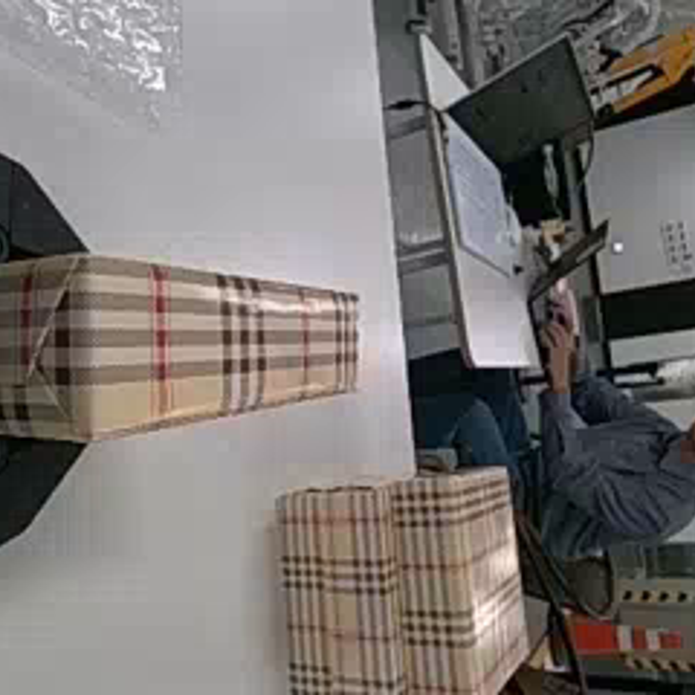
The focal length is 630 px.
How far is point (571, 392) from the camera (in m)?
1.863
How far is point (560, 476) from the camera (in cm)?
156.7
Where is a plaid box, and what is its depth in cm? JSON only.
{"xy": [401, 557], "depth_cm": 28.3}
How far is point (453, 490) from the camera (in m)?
0.279
